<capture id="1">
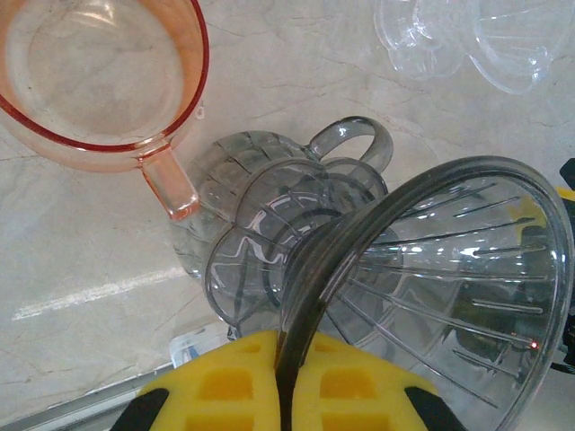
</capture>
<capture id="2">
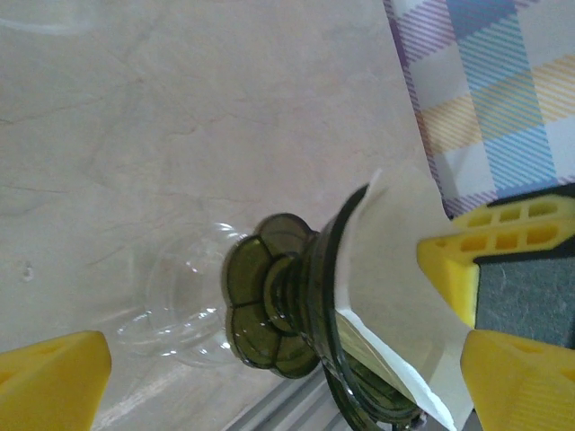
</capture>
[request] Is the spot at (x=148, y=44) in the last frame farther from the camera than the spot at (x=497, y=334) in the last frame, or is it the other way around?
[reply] the spot at (x=148, y=44) in the last frame
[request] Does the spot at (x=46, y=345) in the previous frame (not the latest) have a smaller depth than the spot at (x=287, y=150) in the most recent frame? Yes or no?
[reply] yes
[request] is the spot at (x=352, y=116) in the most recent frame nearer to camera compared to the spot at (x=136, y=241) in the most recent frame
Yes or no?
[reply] no
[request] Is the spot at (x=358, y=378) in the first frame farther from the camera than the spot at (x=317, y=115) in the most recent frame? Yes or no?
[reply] no
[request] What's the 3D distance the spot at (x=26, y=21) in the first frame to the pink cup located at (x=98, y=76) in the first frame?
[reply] roughly 1.5 inches
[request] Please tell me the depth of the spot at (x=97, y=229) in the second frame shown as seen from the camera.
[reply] roughly 9.3 inches
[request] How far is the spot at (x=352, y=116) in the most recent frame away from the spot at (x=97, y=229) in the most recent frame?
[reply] roughly 14.0 inches
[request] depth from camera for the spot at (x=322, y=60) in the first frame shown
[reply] roughly 9.6 inches
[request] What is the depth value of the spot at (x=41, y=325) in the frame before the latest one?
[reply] roughly 8.0 inches
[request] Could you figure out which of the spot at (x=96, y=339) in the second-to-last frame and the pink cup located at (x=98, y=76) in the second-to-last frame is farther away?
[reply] the spot at (x=96, y=339) in the second-to-last frame
